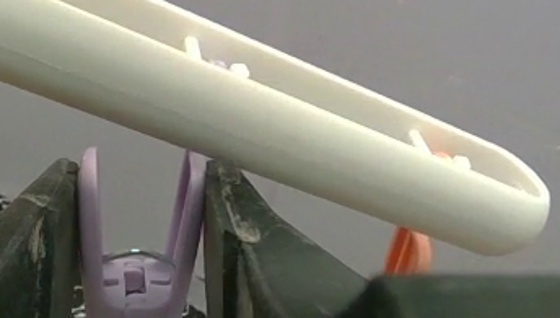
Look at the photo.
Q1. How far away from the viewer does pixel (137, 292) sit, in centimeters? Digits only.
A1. 14.4

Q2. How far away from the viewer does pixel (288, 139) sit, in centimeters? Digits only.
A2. 10.6

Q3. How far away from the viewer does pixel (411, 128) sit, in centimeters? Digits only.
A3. 12.4

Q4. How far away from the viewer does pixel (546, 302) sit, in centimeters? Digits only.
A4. 3.6

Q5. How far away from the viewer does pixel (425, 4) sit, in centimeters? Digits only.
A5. 45.3

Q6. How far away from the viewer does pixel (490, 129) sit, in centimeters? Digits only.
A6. 47.3

